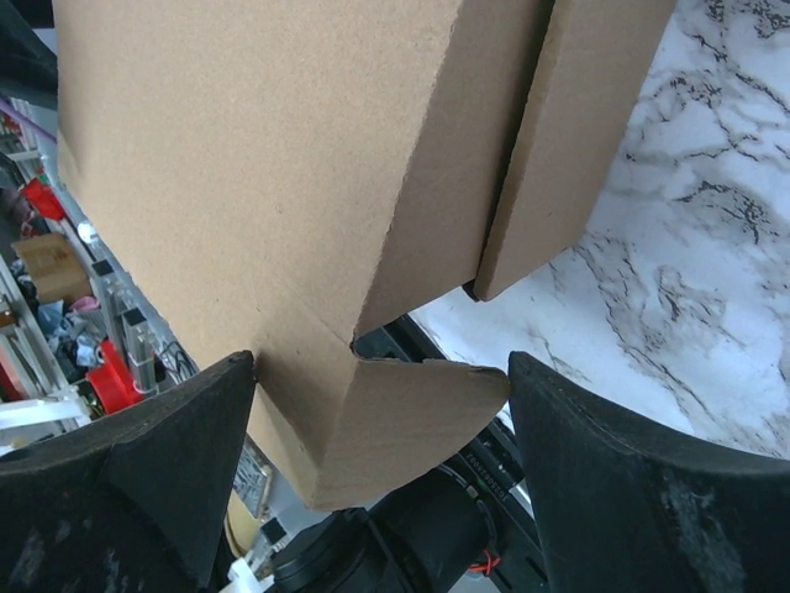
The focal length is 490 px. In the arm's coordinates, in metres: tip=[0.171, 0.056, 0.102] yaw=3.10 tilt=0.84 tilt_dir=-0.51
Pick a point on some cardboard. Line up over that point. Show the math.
Cardboard: at (601, 42)
Spot straight below the gripper: (379, 363)
Offset right in the picture ≈ 0.031 m
Offset up in the picture ≈ 0.085 m
Picture right, in the arm's axes = (cos(yaw), sin(yaw)) = (cos(3.10), sin(3.10)) = (-0.999, 0.042)
Picture up, in the arm's axes = (-sin(yaw), cos(yaw)) = (-0.042, -0.999)
Move = offset right × picture right + offset up × picture up = 0.031 × (-0.999, 0.042) + 0.085 × (-0.042, -0.999) = (-0.035, -0.084) m
Target = tip + move = (0.171, 0.056) + (-0.035, -0.084) = (0.136, -0.028) m
Length of the move = √((-0.035)² + (-0.084)²) = 0.091 m
Lined up before moving (within 0.02 m)? 0.091 ≥ 0.02, so no
